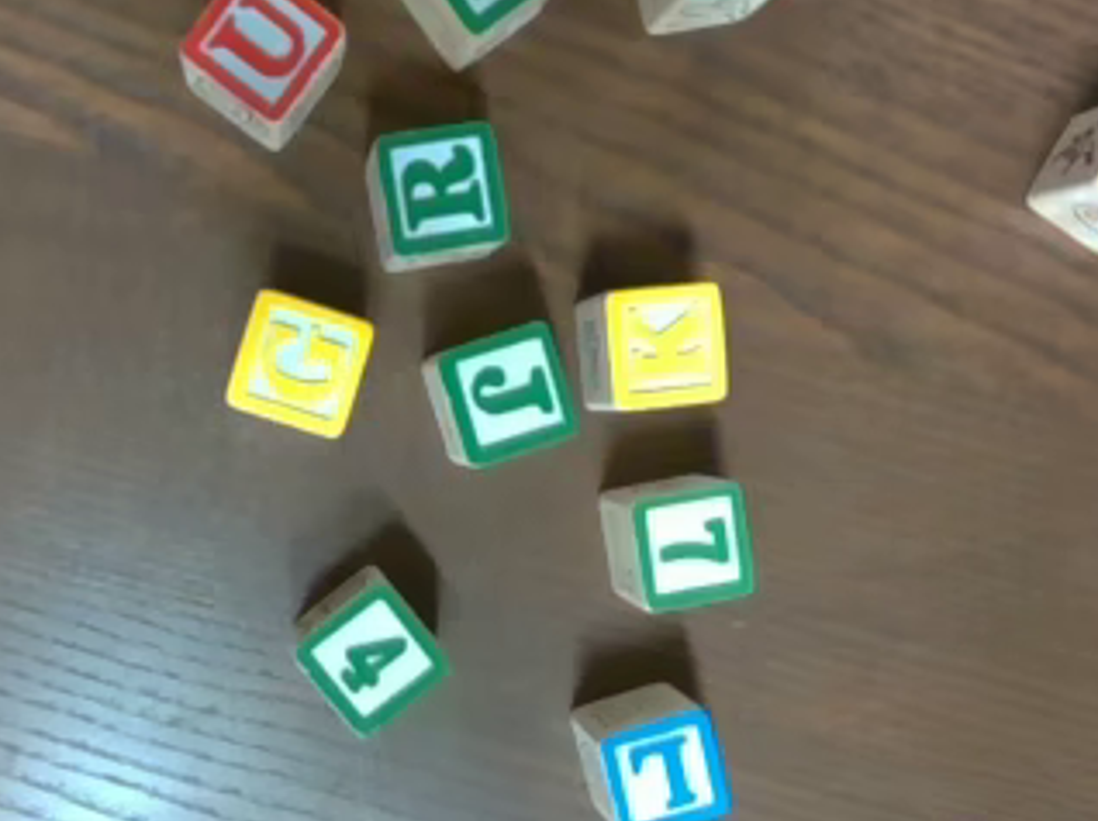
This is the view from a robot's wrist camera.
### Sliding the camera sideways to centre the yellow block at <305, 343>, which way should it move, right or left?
left

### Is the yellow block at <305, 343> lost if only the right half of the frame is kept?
yes

